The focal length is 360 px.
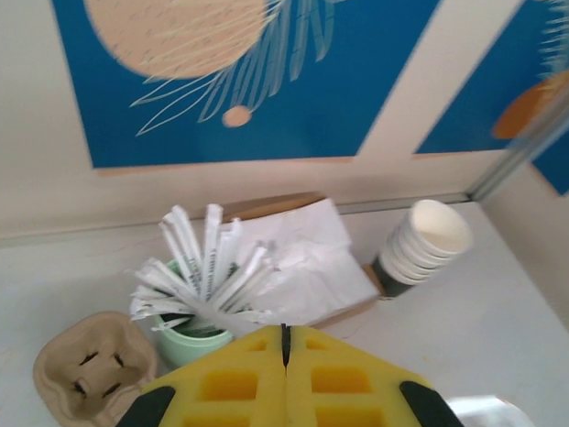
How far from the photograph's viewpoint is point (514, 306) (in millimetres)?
684

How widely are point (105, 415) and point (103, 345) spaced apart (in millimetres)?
85

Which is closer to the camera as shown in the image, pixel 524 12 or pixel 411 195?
pixel 524 12

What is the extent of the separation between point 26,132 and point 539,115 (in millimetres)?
853

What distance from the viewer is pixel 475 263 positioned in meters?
0.73

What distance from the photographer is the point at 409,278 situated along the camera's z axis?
1.733ft

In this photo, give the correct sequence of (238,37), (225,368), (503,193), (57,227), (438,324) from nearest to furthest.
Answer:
(225,368)
(238,37)
(57,227)
(438,324)
(503,193)

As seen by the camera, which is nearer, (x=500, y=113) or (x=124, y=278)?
(x=124, y=278)

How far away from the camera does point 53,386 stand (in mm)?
354

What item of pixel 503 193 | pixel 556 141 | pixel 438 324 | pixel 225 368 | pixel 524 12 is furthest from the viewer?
pixel 503 193

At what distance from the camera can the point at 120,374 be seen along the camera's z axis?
411 millimetres

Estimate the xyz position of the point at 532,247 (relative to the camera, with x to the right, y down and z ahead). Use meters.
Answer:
(0.531, 0.073, 0.768)

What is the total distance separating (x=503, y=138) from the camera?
2.401ft

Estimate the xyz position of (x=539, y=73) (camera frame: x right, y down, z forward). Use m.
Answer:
(0.423, -0.232, 0.594)

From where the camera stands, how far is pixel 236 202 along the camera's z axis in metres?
0.64

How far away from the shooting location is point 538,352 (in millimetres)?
635

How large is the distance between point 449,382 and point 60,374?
1.759 ft

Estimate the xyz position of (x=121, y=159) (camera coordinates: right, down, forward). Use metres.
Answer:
(-0.222, -0.073, 0.487)

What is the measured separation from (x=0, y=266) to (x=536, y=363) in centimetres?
86.4

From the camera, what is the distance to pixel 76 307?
49.4 cm

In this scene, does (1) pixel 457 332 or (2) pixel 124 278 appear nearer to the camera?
(2) pixel 124 278

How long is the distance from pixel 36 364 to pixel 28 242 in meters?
0.24

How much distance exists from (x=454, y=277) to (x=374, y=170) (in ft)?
0.84
